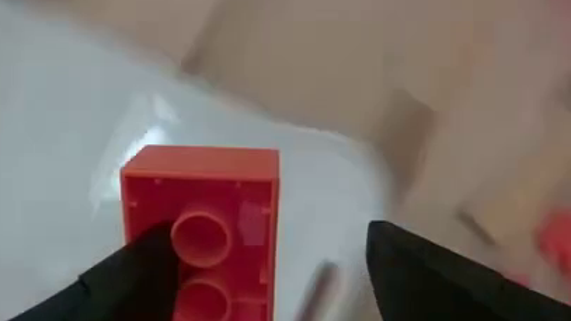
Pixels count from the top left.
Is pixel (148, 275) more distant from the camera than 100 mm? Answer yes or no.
No
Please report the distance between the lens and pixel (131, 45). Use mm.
About 219 mm from the camera.
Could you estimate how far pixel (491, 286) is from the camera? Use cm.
Its depth is about 7.5 cm.
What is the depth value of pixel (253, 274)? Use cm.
9.8 cm.
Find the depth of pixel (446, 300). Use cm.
Looks like 7.7 cm.
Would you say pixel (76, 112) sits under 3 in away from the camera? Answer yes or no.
No
